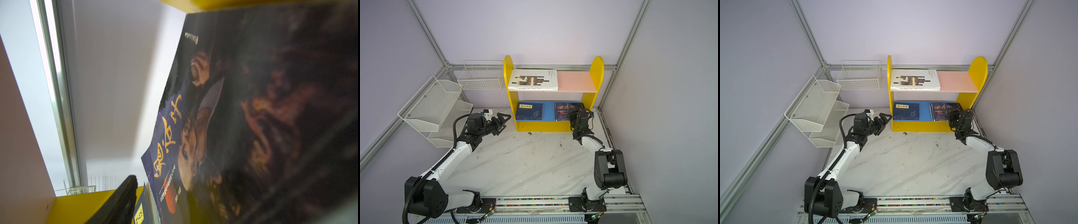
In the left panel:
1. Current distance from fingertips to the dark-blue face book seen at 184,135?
That's about 39 mm.
